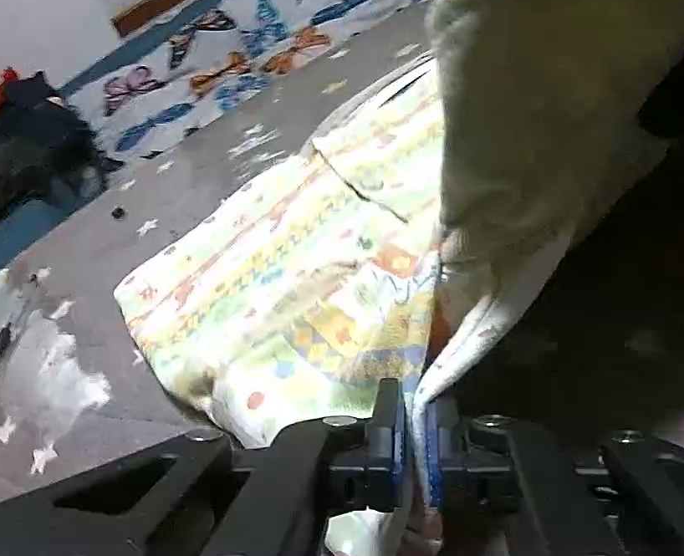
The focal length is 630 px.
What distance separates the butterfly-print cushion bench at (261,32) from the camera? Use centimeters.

183.9 cm

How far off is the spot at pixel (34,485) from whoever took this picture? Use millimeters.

266 mm

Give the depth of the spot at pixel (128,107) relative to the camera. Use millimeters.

1785 mm

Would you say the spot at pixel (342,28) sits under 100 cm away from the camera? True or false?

false

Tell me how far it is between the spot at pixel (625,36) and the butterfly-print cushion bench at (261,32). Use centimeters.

188.7 cm

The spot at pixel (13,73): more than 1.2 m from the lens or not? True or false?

true

